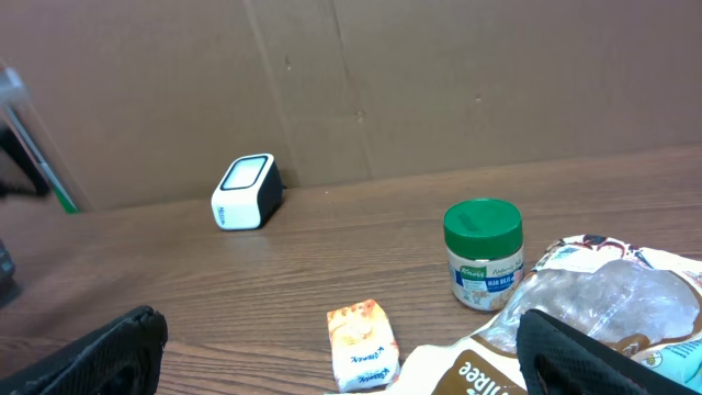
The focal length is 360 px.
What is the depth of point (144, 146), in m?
0.775
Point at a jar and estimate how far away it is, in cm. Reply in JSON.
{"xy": [484, 236], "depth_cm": 28.9}
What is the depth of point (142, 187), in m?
0.837
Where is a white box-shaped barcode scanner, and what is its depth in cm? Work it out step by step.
Position in the image: (247, 196)
Edge pixels: (213, 194), (282, 189)
Size in pixels = sqrt((282 - 213)**2 + (194 - 189)**2) = 69 px
Actual size ~ 11.8 cm
Distance = focal length * actual size / size in pixels = 360 * 11.8 / 69 = 61.6 cm
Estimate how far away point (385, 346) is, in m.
0.284
